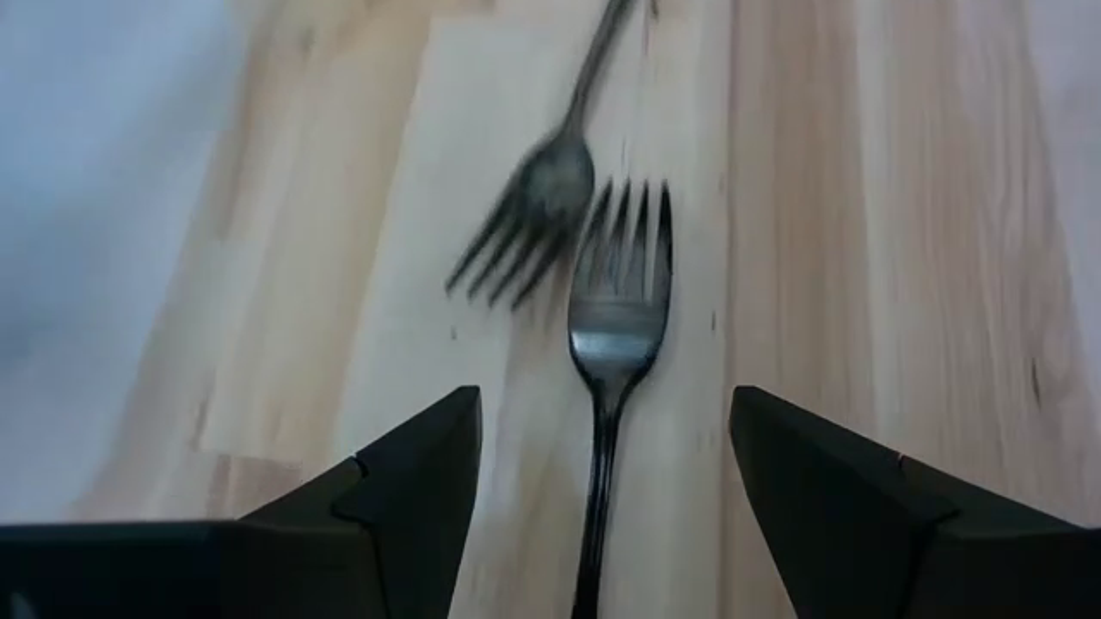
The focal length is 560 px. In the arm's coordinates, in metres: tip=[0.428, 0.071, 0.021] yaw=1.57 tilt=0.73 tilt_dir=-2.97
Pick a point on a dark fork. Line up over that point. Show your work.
Dark fork: at (611, 346)
Going straight down, the gripper lands at: (614, 430)
Offset right in the picture ≈ 0.000 m
Offset up in the picture ≈ 0.020 m
Picture right, in the arm's axes = (cos(yaw), sin(yaw)) = (cos(1.57), sin(1.57)) = (0.001, 1.000)
Picture up, in the arm's axes = (-sin(yaw), cos(yaw)) = (-1.000, 0.001)
Move = offset right × picture right + offset up × picture up = 0.000 × (0.001, 1.000) + 0.020 × (-1.000, 0.001) = (-0.020, 0.000) m
New position = tip + move = (0.428, 0.071) + (-0.020, 0.000) = (0.408, 0.071) m
Distance to move = √((-0.020)² + 0.000²) = 0.02000 m
Lined up already (within 0.02 m)? 0.02000 ≥ 0.02, so no
